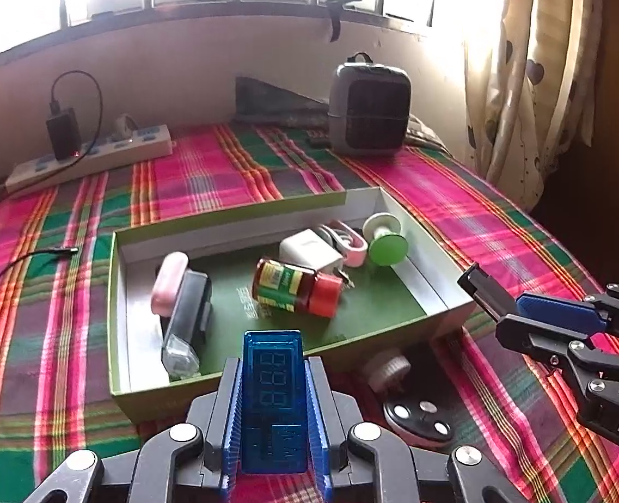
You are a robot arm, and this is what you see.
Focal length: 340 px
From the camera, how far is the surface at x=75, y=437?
I'd say 0.14 metres.

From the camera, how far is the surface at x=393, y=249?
I'd say 0.27 metres.

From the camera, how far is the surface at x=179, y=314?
I'd say 0.18 metres.

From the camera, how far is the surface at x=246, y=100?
I'd say 0.52 metres.

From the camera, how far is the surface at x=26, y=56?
I'd say 0.31 metres.

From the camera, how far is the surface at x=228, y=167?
I'd say 0.40 metres.

